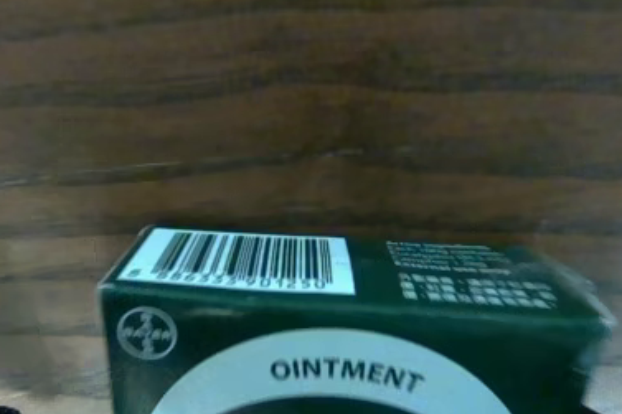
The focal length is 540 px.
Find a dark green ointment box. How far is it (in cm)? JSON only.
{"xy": [352, 373], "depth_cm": 6.4}
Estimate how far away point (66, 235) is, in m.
0.091
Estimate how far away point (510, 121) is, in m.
0.079
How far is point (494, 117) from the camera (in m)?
0.079
